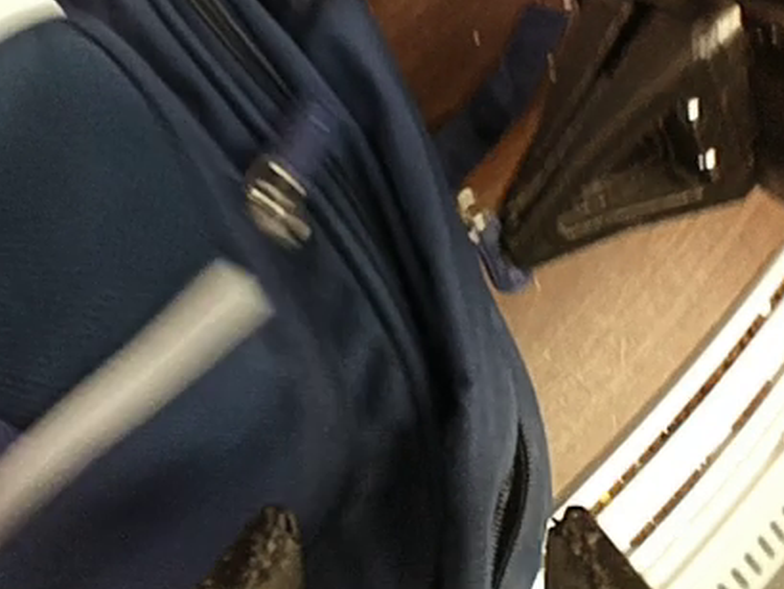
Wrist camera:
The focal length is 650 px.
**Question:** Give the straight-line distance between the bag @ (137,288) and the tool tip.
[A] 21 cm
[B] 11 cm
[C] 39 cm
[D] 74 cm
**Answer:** B

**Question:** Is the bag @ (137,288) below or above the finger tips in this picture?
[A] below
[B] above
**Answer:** B

